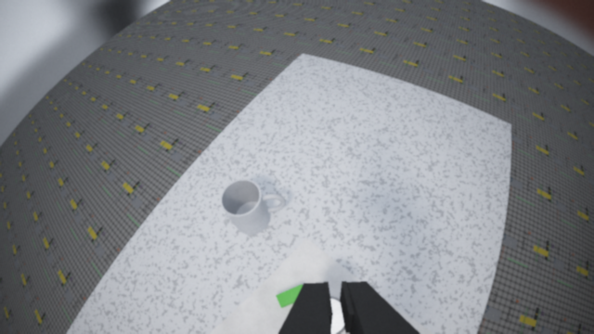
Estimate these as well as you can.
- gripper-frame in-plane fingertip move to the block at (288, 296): 3 centimeters to the left and 22 centimeters down
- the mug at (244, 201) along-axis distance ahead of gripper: 41 centimeters
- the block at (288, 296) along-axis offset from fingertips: 26 centimeters
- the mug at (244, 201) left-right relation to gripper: left
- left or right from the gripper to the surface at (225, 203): left
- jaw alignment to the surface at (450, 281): 25 centimeters to the right and 21 centimeters down
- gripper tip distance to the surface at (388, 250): 39 centimeters
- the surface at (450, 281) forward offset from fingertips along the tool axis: 26 centimeters
